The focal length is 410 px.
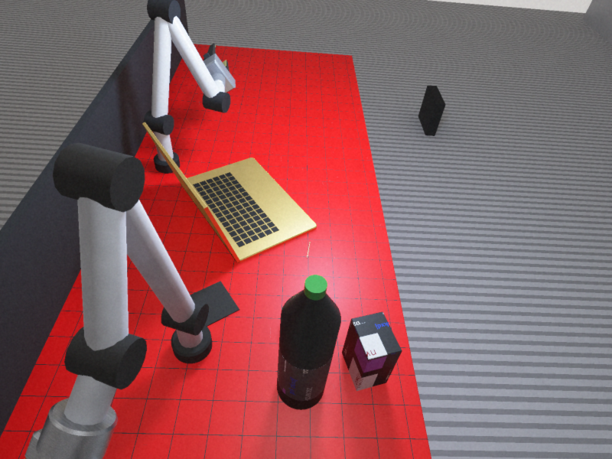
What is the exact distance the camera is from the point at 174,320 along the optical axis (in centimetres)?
69.5

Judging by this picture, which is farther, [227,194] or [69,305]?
[227,194]

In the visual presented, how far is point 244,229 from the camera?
39.93 inches

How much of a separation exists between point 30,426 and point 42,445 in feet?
1.058

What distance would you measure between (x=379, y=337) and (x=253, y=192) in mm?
565

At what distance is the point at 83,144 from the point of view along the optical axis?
0.409 meters

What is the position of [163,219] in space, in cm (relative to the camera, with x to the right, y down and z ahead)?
(-35.7, -2.6, 103.5)

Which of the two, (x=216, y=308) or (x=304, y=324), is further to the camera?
(x=216, y=308)

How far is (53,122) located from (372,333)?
2.470m

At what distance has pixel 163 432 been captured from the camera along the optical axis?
69.0cm

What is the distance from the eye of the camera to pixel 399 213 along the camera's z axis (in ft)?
6.842

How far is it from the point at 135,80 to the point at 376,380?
3.358 ft

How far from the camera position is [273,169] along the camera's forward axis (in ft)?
3.967

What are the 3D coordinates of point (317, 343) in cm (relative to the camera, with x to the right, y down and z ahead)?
(1.5, 15.7, 56.8)

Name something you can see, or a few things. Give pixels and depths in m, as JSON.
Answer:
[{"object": "tile", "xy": [216, 302], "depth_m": 0.872}, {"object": "box", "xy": [370, 350], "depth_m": 0.686}, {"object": "laptop", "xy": [243, 206], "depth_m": 1.071}, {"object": "bottle", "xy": [307, 344], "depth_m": 0.569}]

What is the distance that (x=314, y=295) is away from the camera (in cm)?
53.6

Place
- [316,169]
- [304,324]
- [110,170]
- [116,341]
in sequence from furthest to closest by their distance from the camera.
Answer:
[316,169] > [304,324] > [116,341] > [110,170]

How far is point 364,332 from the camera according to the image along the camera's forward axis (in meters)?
0.710
